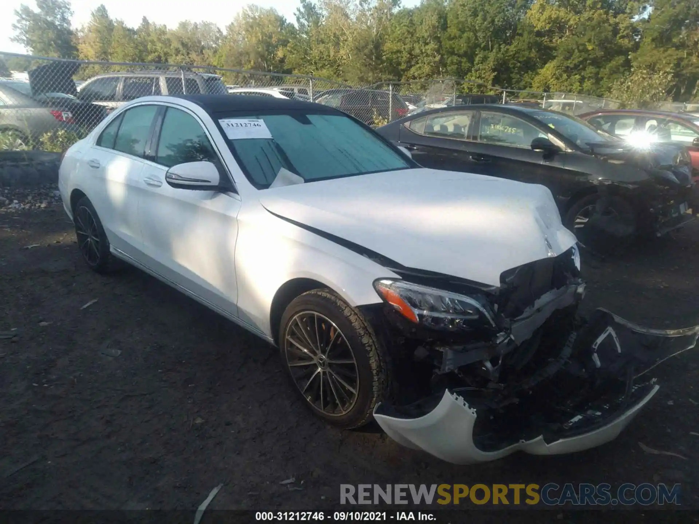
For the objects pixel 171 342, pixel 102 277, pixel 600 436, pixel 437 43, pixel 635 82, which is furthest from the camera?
pixel 437 43

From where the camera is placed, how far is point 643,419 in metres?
2.88

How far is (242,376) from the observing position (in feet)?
10.8

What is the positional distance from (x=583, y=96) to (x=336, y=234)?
24897 mm

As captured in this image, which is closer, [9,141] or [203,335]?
[203,335]

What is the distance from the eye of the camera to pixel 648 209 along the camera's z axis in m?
5.42

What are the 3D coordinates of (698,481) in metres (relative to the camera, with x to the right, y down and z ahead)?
(1.68, 1.06, 2.45)

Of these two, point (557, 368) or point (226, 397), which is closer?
point (557, 368)

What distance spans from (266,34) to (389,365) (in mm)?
50878

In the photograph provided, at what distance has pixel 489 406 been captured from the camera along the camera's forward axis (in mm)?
2170

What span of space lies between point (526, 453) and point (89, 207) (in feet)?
13.5

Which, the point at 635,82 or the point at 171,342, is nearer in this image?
the point at 171,342

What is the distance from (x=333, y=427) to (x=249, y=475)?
0.53 metres

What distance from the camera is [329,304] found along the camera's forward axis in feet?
8.23

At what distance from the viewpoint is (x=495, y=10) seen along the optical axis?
37.6 meters

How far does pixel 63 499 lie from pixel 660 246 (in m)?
6.49

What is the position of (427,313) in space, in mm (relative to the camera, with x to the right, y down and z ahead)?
(343, 224, 2236)

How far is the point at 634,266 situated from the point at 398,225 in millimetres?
3997

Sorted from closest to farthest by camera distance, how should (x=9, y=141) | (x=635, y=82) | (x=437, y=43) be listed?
(x=9, y=141), (x=635, y=82), (x=437, y=43)

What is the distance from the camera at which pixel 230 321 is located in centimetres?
403

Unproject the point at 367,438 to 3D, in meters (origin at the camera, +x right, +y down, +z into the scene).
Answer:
(0.10, 0.95, 2.75)

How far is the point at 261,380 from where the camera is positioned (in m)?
3.27

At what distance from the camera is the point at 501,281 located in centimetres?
233
